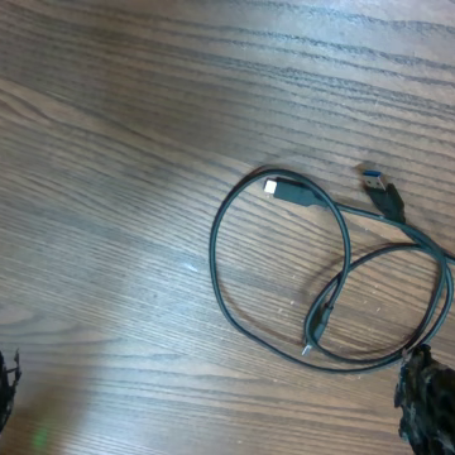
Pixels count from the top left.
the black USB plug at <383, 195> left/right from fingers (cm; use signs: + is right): +11.1
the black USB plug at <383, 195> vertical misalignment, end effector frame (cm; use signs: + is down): +2.4
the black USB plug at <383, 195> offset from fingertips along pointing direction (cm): 17.4
